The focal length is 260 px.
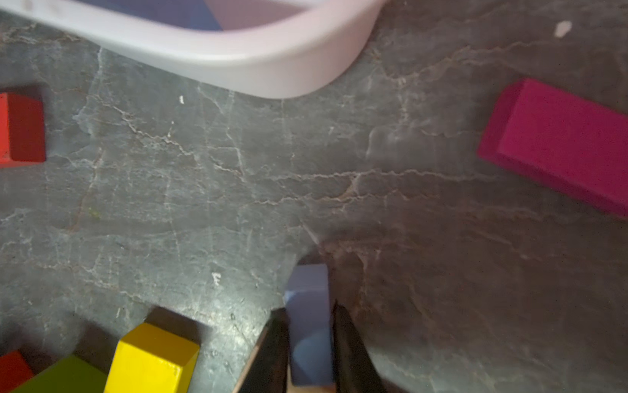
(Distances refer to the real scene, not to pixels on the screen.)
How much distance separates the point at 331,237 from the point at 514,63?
0.346 ft

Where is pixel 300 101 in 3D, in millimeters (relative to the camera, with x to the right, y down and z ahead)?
(-6, -41, 115)

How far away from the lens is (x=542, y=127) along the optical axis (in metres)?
0.10

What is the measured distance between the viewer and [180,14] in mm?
87

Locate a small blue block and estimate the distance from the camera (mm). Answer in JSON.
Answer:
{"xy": [308, 292], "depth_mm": 89}

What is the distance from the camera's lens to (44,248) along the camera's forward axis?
124mm

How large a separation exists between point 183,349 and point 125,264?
0.152ft

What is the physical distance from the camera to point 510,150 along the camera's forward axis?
3.81 inches

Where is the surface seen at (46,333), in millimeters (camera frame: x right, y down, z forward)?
(-131, 62, 125)

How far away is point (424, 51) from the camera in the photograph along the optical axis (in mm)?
111

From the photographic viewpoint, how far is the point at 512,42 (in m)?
0.11

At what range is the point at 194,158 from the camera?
119mm

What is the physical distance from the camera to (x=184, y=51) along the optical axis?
52 millimetres

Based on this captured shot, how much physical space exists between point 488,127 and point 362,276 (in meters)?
0.08

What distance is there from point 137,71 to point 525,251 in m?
0.19
